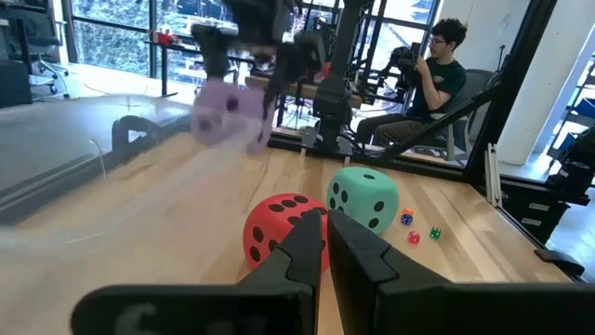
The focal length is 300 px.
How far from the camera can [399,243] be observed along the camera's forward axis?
0.441 m

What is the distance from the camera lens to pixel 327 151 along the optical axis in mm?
727

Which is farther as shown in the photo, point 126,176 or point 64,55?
point 64,55

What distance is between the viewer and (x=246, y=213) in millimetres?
450

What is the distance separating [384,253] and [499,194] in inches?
28.28

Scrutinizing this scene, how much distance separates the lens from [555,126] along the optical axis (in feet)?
12.658

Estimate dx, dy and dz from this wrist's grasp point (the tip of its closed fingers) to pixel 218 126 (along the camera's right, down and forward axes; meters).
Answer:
(-0.107, -0.072, 0.250)

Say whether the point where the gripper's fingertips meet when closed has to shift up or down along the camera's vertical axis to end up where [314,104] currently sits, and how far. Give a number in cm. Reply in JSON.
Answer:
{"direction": "up", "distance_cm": 17.3}

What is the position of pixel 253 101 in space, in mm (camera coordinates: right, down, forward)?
(-57, -85, 373)

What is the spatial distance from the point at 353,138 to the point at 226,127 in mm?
479

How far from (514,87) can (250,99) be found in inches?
24.06

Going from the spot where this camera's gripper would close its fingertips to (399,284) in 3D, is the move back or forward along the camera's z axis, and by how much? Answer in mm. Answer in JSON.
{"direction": "back", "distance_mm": 52}

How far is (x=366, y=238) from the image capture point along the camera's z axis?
8.0cm

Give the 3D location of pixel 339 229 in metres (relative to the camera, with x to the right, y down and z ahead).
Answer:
(0.012, 0.017, 0.087)

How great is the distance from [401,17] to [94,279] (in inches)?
167.59

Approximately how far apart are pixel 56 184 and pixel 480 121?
87.9cm

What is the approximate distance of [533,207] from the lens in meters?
0.741

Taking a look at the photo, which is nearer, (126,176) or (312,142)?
(126,176)

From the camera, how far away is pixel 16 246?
0.313 metres

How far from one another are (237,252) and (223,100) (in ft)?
0.619

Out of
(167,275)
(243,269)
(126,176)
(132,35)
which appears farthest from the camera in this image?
(132,35)

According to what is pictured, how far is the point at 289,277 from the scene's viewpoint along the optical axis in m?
0.060

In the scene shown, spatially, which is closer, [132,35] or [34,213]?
[34,213]

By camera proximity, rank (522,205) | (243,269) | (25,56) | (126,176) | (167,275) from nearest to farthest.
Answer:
(167,275) < (243,269) < (126,176) < (522,205) < (25,56)

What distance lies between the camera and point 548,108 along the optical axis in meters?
3.725

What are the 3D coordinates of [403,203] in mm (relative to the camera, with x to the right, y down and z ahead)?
(197, 62, 572)

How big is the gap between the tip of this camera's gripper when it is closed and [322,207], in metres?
0.227
